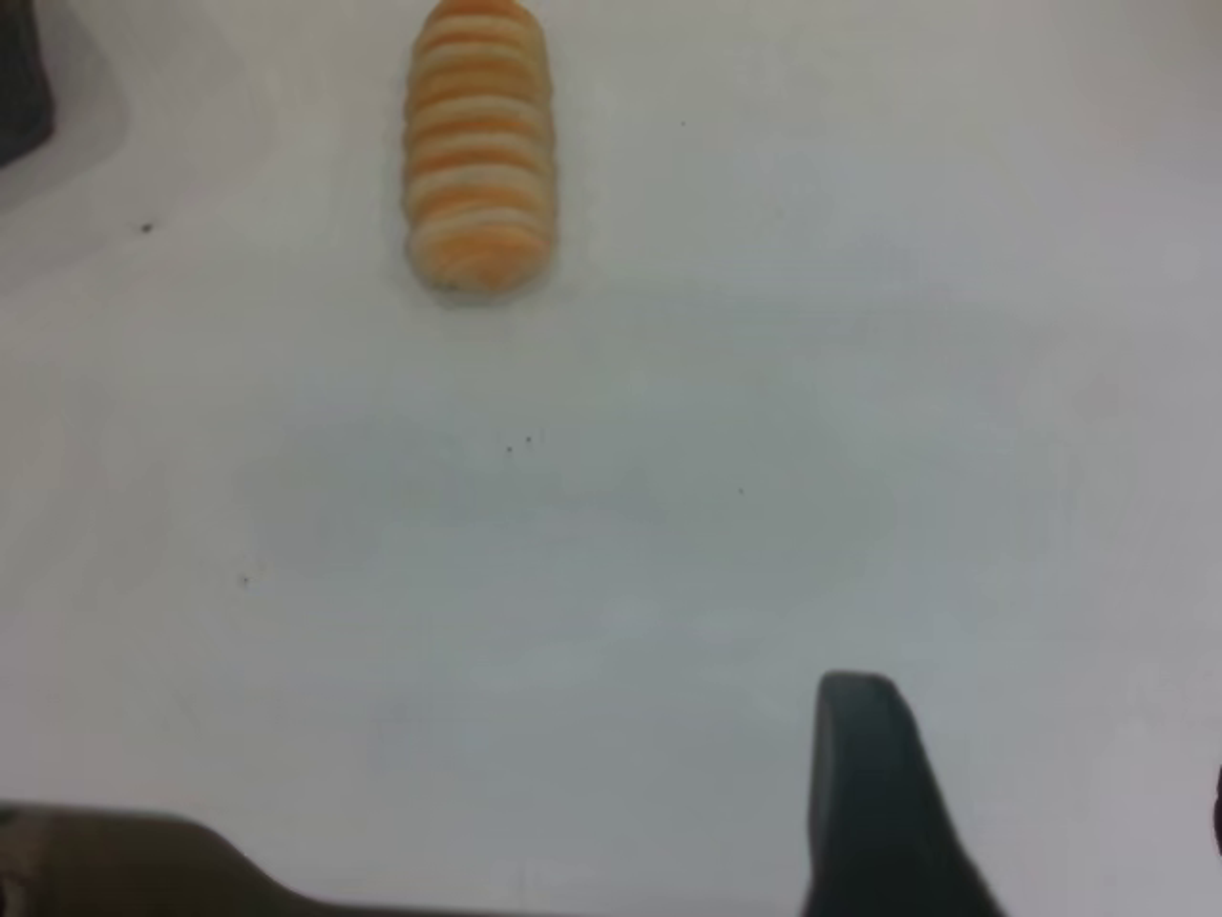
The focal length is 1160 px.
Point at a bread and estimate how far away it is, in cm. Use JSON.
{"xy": [478, 138], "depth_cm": 48.2}
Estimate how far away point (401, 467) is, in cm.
46.4
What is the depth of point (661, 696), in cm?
42.5
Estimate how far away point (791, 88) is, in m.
0.552
